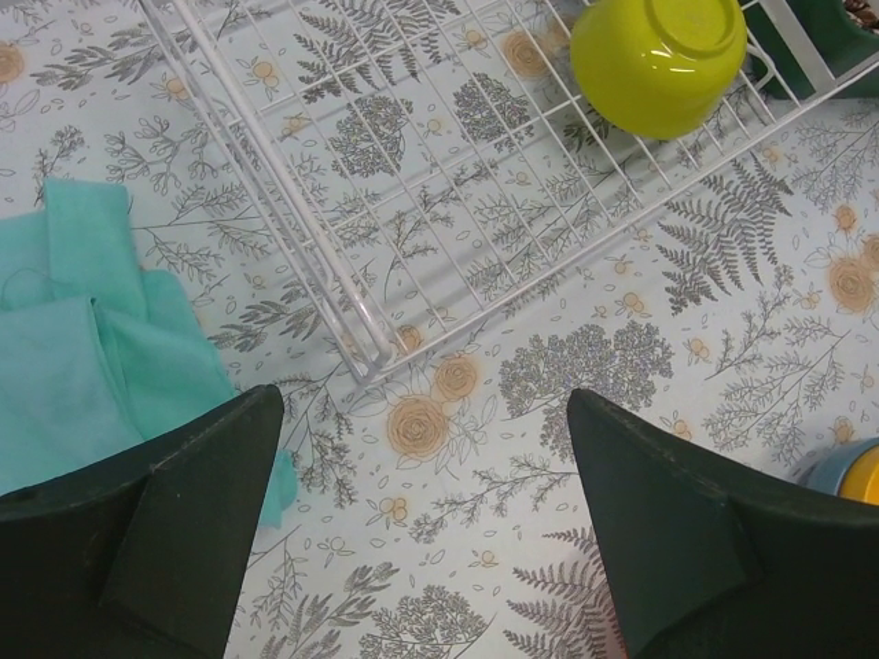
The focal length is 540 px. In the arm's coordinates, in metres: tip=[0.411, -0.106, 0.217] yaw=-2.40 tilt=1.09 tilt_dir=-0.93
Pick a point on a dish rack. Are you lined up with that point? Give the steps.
Dish rack: at (419, 137)
Where the gripper would land if it went straight down: (367, 425)
Gap right in the image: about 0.029 m
Gap up in the image: about 0.197 m
Image right, in the arm's axes = (cos(yaw), sin(yaw)) = (cos(-2.40), sin(-2.40)) = (-0.737, -0.675)
Image up, in the arm's axes = (-sin(yaw), cos(yaw)) = (0.675, -0.737)
Move = gap right * image right + gap up * image up = 0.029 * (-0.737, -0.675) + 0.197 * (0.675, -0.737) = (0.112, -0.165) m
New position = tip + move = (0.411, -0.106) + (0.112, -0.165) = (0.523, -0.271) m
Distance to move = sqrt(0.112^2 + (-0.165)^2) = 0.199 m
Lined up (within 0.02 m)? 0.199 >= 0.02, so no
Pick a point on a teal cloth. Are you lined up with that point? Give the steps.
Teal cloth: at (111, 364)
Where the gripper would land if it went straight down: (367, 425)
Gap right in the image: about -0.132 m
Gap up in the image: about 0.025 m
Image right, in the arm's axes = (cos(yaw), sin(yaw)) = (cos(-2.40), sin(-2.40)) = (-0.737, -0.675)
Image up, in the arm's axes = (-sin(yaw), cos(yaw)) = (0.675, -0.737)
Move = gap right * image right + gap up * image up = -0.132 * (-0.737, -0.675) + 0.025 * (0.675, -0.737) = (0.114, 0.071) m
New position = tip + move = (0.411, -0.106) + (0.114, 0.071) = (0.525, -0.035) m
Distance to move = sqrt(0.114^2 + 0.071^2) = 0.134 m
Lined up (within 0.02 m)? 0.134 >= 0.02, so no
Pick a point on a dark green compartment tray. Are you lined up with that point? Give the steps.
Dark green compartment tray: at (843, 44)
Where the gripper would land if it went straight down: (367, 425)
Gap right in the image: about 0.314 m
Gap up in the image: about 0.261 m
Image right, in the arm's axes = (cos(yaw), sin(yaw)) = (cos(-2.40), sin(-2.40)) = (-0.737, -0.675)
Image up, in the arm's axes = (-sin(yaw), cos(yaw)) = (0.675, -0.737)
Move = gap right * image right + gap up * image up = 0.314 * (-0.737, -0.675) + 0.261 * (0.675, -0.737) = (-0.055, -0.404) m
New position = tip + move = (0.411, -0.106) + (-0.055, -0.404) = (0.356, -0.510) m
Distance to move = sqrt((-0.055)^2 + (-0.404)^2) = 0.408 m
Lined up (within 0.02 m)? 0.408 >= 0.02, so no
